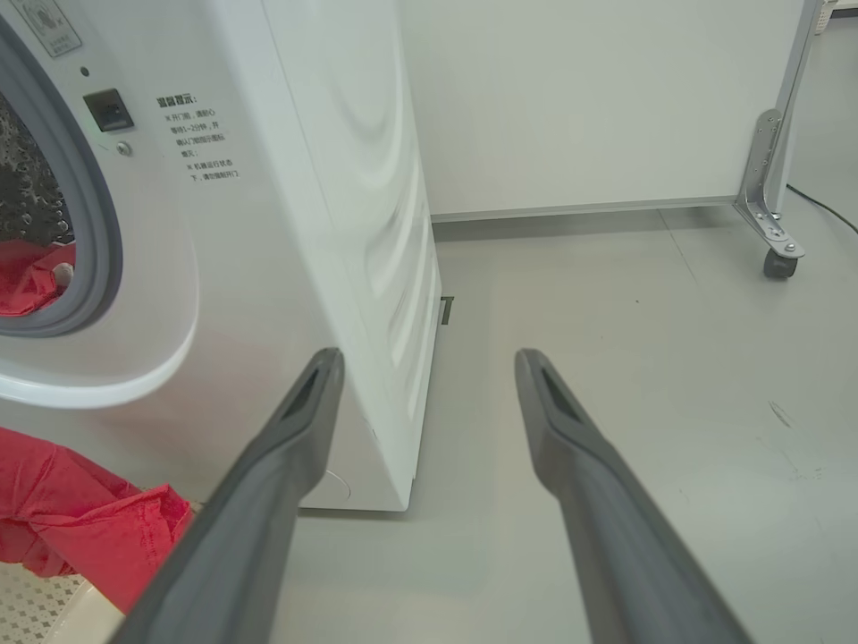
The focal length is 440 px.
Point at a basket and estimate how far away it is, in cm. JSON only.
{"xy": [4, 606], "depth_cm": 40.2}
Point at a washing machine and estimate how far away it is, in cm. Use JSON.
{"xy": [175, 135], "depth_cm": 21.8}
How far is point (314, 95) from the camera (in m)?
0.27
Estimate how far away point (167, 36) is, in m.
0.19
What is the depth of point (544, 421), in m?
0.08
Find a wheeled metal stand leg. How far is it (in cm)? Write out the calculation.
Location: (752, 204)
Endpoints: (754, 133), (777, 278)
Size in the image = sqrt((777 - 754)^2 + (278 - 133)^2) = 147 px
Actual size ≈ 23.7 cm
Depth = focal length * actual size / size in the image = 440 * 23.7 / 147 = 70.9 cm
